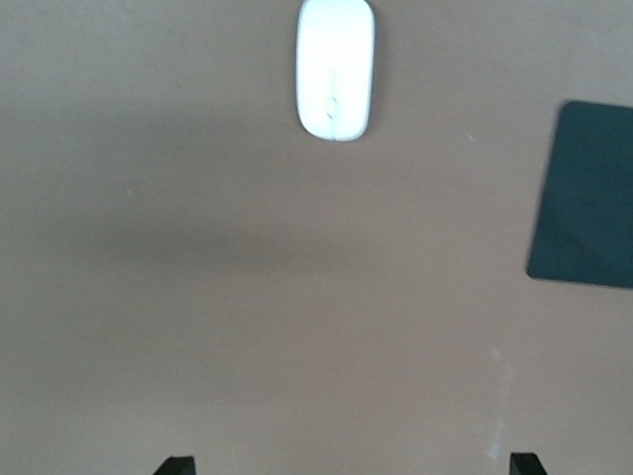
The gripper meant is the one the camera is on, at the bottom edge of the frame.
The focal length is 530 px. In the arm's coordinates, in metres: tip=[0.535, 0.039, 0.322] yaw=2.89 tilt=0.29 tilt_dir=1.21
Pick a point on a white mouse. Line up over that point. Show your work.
White mouse: at (337, 22)
Going straight down, the gripper lands at: (388, 196)
Gap right in the picture ≈ -0.037 m
Gap up in the picture ≈ 0.142 m
Picture right, in the arm's axes = (cos(yaw), sin(yaw)) = (cos(2.89), sin(2.89)) = (-0.969, 0.249)
Picture up, in the arm's axes = (-sin(yaw), cos(yaw)) = (-0.249, -0.969)
Move = gap right × picture right + gap up × picture up = -0.037 × (-0.969, 0.249) + 0.142 × (-0.249, -0.969) = (0.000, -0.147) m
Target = tip + move = (0.535, 0.039) + (0.000, -0.147) = (0.535, -0.108) m
Length of the move = √(0.000² + (-0.147)²) = 0.147 m
Lined up to begin with (within 0.02 m)? 0.147 ≥ 0.02, so no
